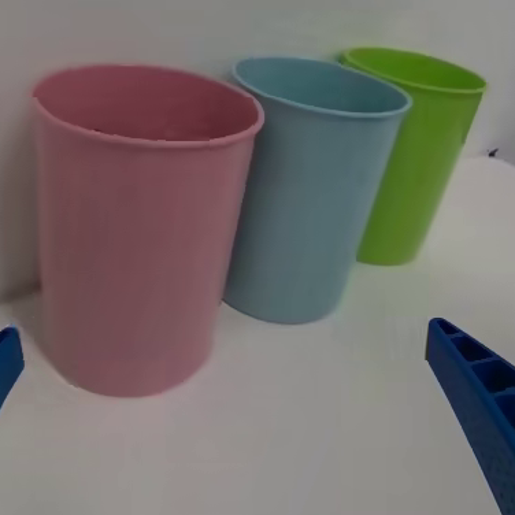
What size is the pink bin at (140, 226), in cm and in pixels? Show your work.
Real size ≈ 26.7 cm
Edges: (146, 66), (159, 392)
Size in the image = √((159 − 146)² + (392 − 66)²) = 326 px
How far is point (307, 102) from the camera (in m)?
0.56
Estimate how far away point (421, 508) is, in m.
0.38
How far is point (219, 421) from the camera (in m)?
0.42
